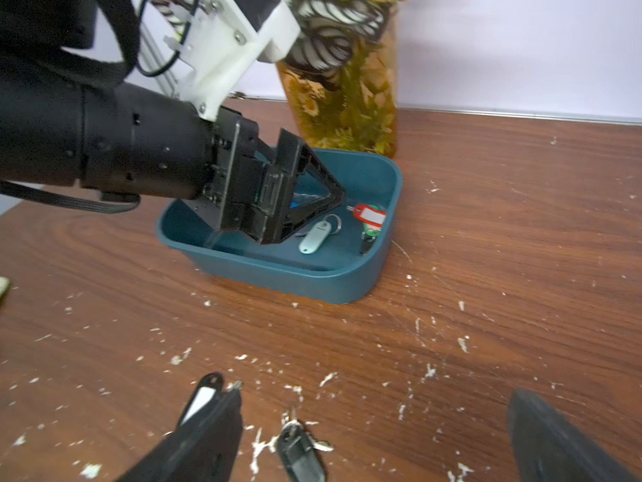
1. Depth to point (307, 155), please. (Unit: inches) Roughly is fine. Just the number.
8
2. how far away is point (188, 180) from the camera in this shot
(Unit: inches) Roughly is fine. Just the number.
8
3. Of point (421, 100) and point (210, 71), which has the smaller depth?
point (210, 71)
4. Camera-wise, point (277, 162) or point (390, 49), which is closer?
point (277, 162)
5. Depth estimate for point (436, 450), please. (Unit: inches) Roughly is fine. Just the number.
8
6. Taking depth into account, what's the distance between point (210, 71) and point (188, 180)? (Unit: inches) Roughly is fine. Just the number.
3
